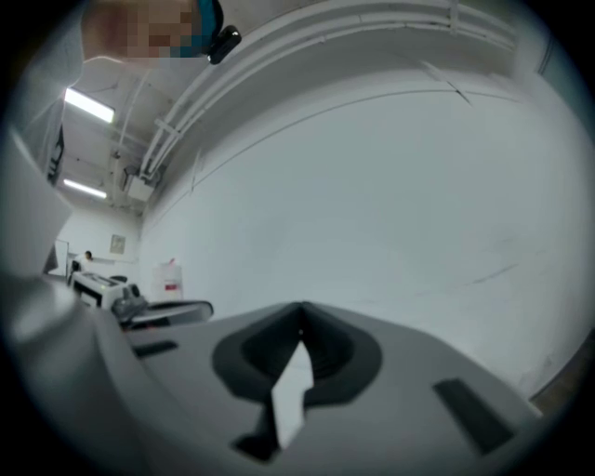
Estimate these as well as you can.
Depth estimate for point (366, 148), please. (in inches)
23.0
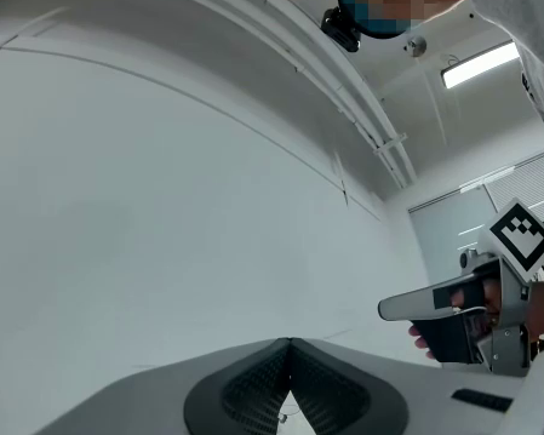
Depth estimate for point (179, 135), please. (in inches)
27.7
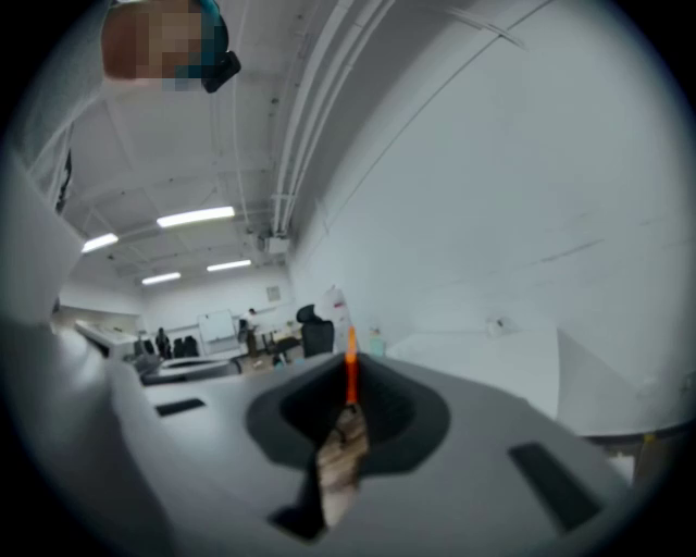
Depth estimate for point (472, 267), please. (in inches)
29.8
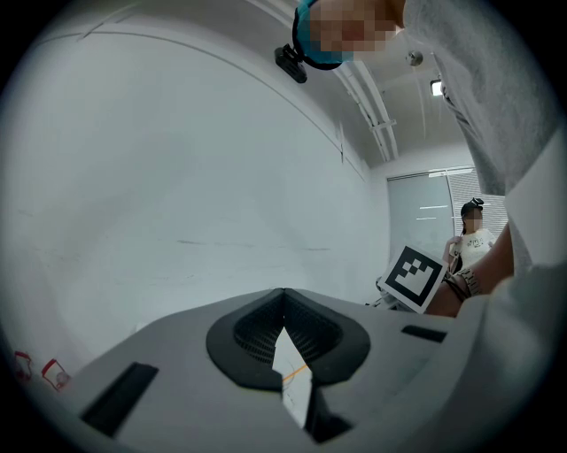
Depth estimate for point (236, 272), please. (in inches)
21.9
